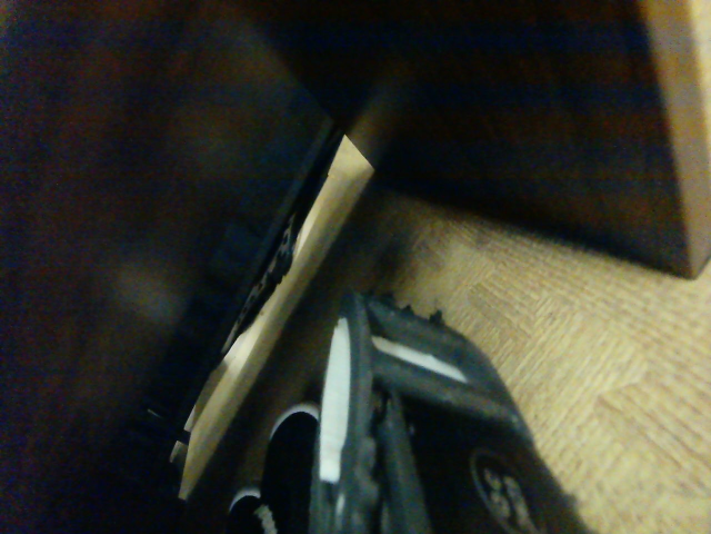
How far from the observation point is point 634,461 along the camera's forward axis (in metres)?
0.072

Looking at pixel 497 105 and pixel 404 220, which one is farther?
pixel 404 220

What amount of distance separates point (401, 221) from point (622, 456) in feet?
0.441

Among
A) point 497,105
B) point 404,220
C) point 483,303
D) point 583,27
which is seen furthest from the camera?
point 404,220

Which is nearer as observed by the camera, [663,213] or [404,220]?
[663,213]

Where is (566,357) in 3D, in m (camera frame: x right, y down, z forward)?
(0.068, 0.032, 0.092)

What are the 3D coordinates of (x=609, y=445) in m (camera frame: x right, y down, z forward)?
(0.068, 0.048, 0.077)

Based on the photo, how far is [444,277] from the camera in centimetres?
14.3

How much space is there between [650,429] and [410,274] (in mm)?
100

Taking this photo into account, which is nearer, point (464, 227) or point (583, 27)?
point (583, 27)

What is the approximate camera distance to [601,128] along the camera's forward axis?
6.5 centimetres

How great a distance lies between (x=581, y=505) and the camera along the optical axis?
76mm

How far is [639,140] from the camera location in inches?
2.39

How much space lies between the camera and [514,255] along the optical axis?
119 millimetres

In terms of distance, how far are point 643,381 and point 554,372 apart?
0.066ft

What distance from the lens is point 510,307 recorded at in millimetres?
112

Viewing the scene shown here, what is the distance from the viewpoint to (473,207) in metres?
0.147

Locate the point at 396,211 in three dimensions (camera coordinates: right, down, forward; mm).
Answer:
(41, -21, 199)

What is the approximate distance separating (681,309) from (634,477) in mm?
41

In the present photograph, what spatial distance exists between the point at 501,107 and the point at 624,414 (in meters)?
0.081

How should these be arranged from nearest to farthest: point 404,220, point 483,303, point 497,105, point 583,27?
1. point 583,27
2. point 497,105
3. point 483,303
4. point 404,220

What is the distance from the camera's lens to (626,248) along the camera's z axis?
88 mm
